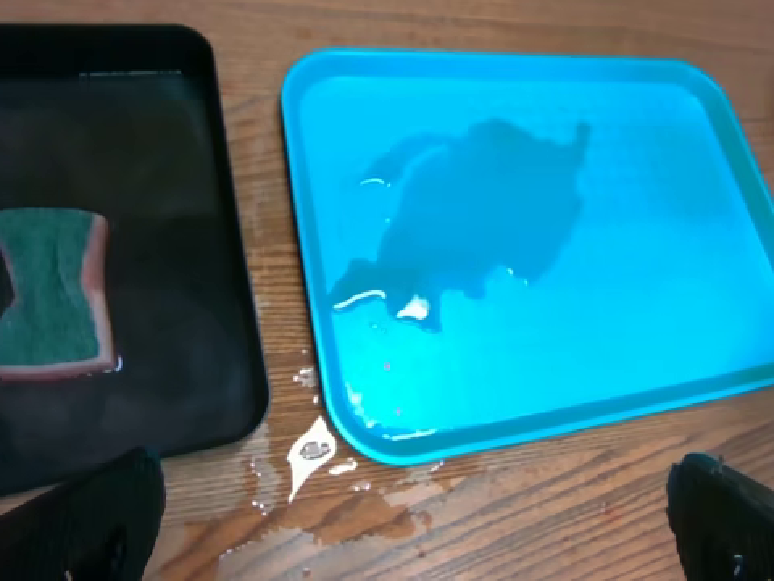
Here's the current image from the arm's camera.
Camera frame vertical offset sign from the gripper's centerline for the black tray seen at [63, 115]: up
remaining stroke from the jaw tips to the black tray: 11.1 inches
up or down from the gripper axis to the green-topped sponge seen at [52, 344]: down
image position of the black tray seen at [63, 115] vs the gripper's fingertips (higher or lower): higher
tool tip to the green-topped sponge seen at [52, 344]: 10.2 inches
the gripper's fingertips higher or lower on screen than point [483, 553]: higher
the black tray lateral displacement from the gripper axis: 9.1 inches to the left
